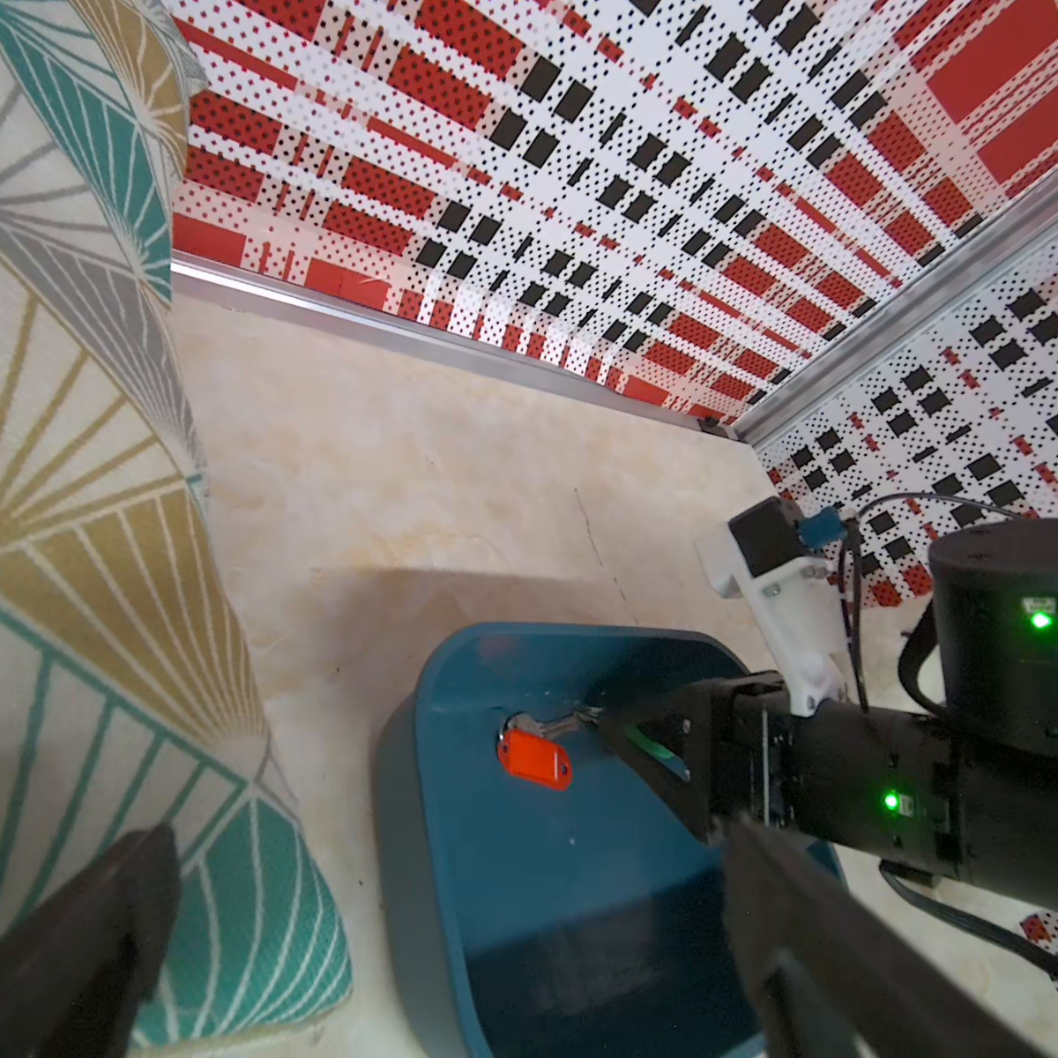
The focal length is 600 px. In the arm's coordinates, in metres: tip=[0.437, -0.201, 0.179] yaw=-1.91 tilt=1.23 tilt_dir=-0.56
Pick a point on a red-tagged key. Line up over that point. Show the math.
Red-tagged key: pixel (528, 755)
Spot straight below the gripper: (284, 925)
Offset right in the image ≈ 0.149 m
Offset up in the image ≈ 0.093 m
Image right, in the arm's axes = (cos(yaw), sin(yaw)) = (cos(-1.91), sin(-1.91)) = (-0.333, -0.943)
Image up, in the arm's axes = (-sin(yaw), cos(yaw)) = (0.943, -0.333)
Move = offset right × image right + offset up × image up = 0.149 × (-0.333, -0.943) + 0.093 × (0.943, -0.333) = (0.038, -0.171) m
New position = tip + move = (0.437, -0.201) + (0.038, -0.171) = (0.475, -0.372) m
Length of the move = √(0.038² + (-0.171)²) = 0.175 m
Lined up to begin with (within 0.02 m)? 0.175 ≥ 0.02, so no
